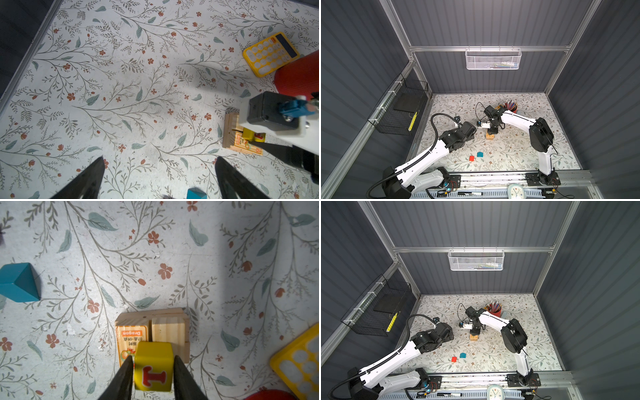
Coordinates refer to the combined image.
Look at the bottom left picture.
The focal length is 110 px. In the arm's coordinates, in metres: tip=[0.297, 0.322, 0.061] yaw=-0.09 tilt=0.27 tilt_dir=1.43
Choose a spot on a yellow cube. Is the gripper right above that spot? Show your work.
Yellow cube: pixel (153, 356)
Where the gripper would land: (152, 362)
Error right in the image ≈ 0.001 m
Error up in the image ≈ 0.012 m
Image right, in the arm's axes = (cos(yaw), sin(yaw)) = (cos(-0.09), sin(-0.09)) = (0.996, -0.090)
Image up, in the arm's axes = (-sin(yaw), cos(yaw)) = (0.090, 0.996)
Move = error right · image right + error up · image up = 0.001 · (0.996, -0.090) + 0.012 · (0.090, 0.996) = (0.002, 0.012) m
Target = tip + move = (0.297, 0.322) + (0.002, 0.012) = (0.299, 0.334) m
Distance to move = √(0.002² + 0.012²) = 0.012 m
Lined up (within 0.02 m)? 0.012 < 0.02, so yes
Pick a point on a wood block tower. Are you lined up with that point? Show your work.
Wood block tower: pixel (168, 328)
Where the gripper would land: (152, 362)
Error right in the image ≈ 0.015 m
Error up in the image ≈ 0.025 m
Image right, in the arm's axes = (cos(yaw), sin(yaw)) = (cos(-0.09), sin(-0.09)) = (0.996, -0.090)
Image up, in the arm's axes = (-sin(yaw), cos(yaw)) = (0.090, 0.996)
Move = error right · image right + error up · image up = 0.015 · (0.996, -0.090) + 0.025 · (0.090, 0.996) = (0.017, 0.024) m
Target = tip + move = (0.297, 0.322) + (0.017, 0.024) = (0.314, 0.346) m
Distance to move = √(0.017² + 0.024²) = 0.029 m
Lined up (within 0.02 m)? 0.029 ≥ 0.02, so no
